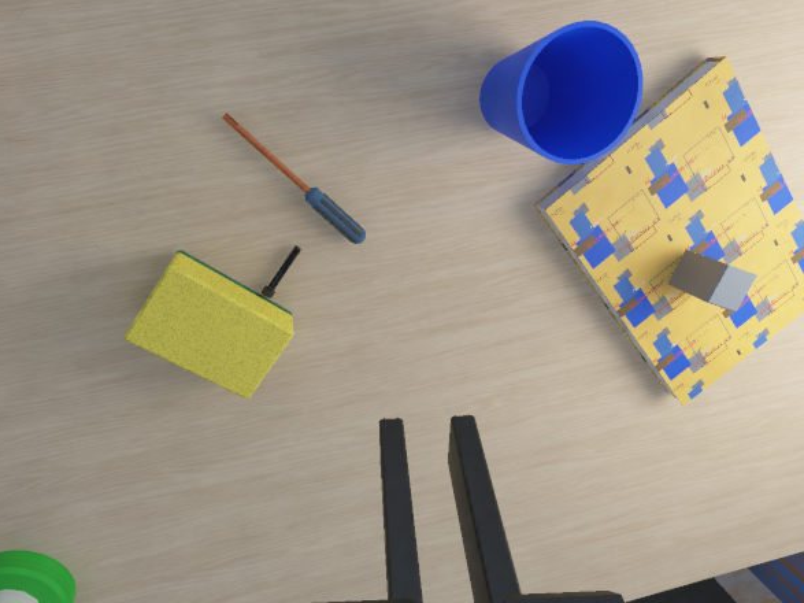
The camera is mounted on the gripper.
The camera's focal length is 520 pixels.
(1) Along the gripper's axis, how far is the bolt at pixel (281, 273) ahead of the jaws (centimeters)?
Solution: around 26.4 cm
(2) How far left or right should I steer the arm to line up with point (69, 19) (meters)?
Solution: 0.188 m to the left
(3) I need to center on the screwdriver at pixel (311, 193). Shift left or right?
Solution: left
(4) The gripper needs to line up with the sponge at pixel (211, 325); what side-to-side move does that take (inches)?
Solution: 4.4 in to the left
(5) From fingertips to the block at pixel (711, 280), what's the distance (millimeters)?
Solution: around 390 mm
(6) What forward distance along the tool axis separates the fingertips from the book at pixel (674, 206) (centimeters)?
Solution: around 30.6 cm
